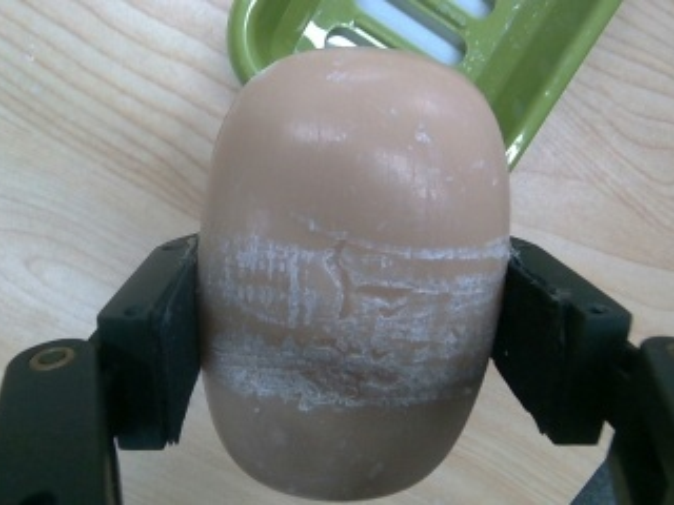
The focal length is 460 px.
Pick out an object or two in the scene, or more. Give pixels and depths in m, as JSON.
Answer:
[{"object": "green soap dish", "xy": [546, 53], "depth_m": 0.131}]

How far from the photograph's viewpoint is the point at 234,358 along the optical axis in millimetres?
78

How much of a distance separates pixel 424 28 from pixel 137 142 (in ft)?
0.333

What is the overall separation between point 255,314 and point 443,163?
0.038 meters

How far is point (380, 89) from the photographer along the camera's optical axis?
70 millimetres

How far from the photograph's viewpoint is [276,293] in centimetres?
7.3

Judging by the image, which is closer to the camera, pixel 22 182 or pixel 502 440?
pixel 22 182

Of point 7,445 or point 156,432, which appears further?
point 156,432

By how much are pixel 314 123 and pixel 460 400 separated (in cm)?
5.5

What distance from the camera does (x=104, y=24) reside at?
0.483 feet

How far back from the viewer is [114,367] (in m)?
0.066

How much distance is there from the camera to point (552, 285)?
78 millimetres

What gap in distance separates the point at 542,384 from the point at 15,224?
17.6cm

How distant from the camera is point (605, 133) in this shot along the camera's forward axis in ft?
0.571

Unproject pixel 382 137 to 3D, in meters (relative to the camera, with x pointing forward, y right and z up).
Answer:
(0.069, 0.007, 0.017)

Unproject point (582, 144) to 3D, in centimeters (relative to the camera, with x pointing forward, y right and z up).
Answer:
(17.4, 9.1, 4.1)

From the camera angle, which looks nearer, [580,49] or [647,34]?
[580,49]

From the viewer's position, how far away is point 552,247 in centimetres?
18.2
